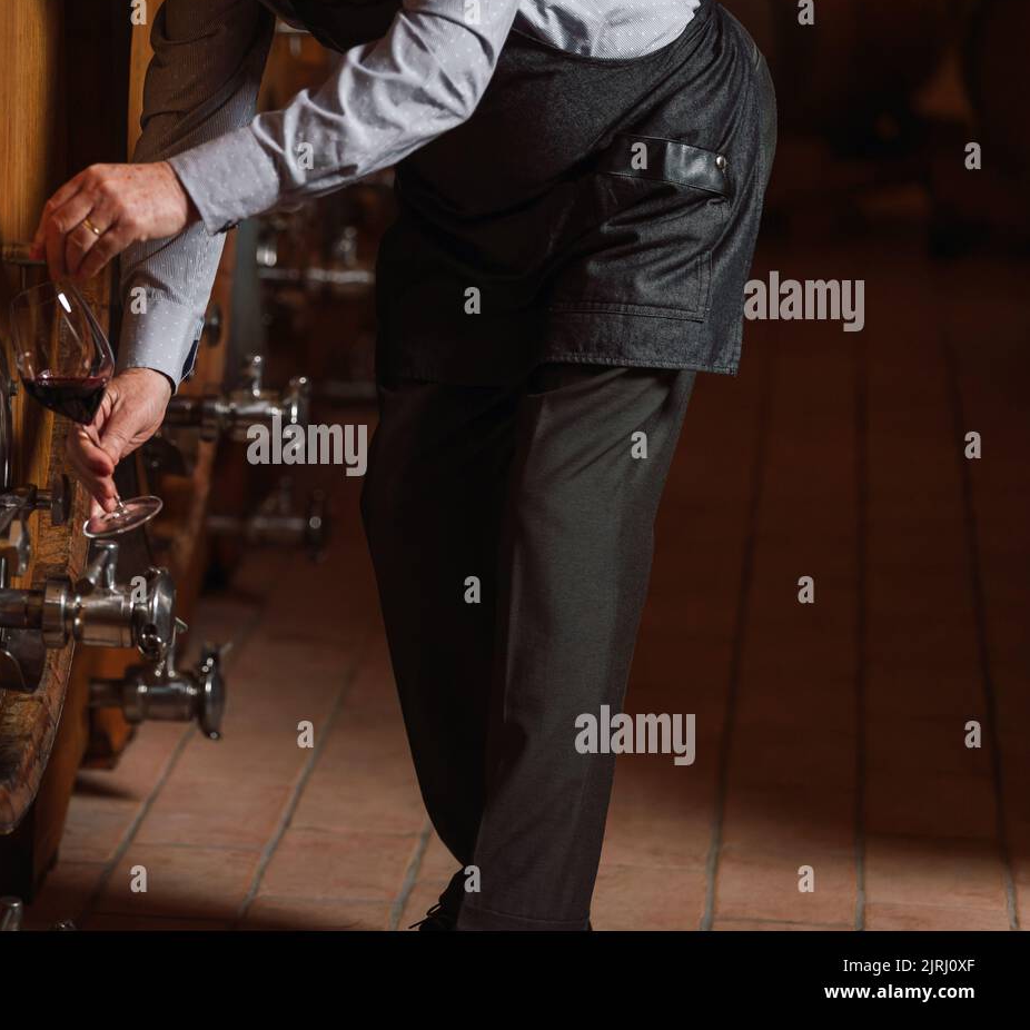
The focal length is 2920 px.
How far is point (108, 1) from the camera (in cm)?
276.8
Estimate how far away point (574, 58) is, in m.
2.638
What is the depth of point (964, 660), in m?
3.922
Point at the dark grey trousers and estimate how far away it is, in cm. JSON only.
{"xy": [532, 615], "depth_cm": 269.9}
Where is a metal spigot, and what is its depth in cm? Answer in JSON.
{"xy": [88, 607], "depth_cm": 265.0}
